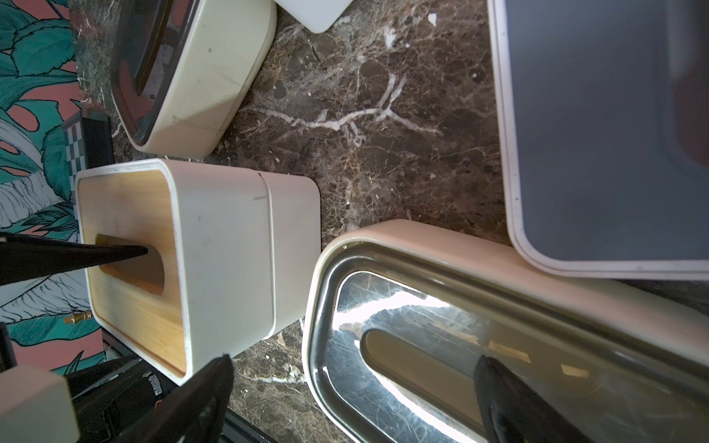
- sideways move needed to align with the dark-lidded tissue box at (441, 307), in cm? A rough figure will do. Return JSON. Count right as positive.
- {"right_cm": 4}
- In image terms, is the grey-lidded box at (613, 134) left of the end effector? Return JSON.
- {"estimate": false}
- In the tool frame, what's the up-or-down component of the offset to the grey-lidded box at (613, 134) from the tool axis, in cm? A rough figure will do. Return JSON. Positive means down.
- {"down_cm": -8}
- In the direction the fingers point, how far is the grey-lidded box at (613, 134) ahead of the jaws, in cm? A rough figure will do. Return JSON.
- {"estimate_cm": 3}
